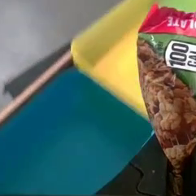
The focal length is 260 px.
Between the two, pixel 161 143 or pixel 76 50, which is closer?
pixel 161 143

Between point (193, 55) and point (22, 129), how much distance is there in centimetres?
23.7

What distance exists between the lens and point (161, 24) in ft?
0.260

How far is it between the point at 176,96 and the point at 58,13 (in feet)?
5.048

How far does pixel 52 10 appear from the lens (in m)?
1.527

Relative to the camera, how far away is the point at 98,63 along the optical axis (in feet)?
1.193

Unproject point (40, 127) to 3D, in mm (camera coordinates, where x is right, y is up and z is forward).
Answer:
(-64, -33, 311)

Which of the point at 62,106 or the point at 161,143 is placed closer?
the point at 161,143

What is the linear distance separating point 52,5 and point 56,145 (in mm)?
1381

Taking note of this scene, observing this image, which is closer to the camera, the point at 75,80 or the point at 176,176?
the point at 176,176

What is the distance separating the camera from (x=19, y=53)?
4.587 feet

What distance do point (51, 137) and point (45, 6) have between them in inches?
53.74

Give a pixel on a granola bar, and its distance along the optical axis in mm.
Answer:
[194, 80], 74 mm

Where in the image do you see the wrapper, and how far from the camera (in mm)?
[177, 154], 78 mm

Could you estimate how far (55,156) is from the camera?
30.4 centimetres

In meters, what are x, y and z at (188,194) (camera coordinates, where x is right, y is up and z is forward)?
(0.026, -0.028, 0.072)

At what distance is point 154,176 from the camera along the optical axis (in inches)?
2.54

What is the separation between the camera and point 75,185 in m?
0.290

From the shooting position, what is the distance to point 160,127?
0.259ft
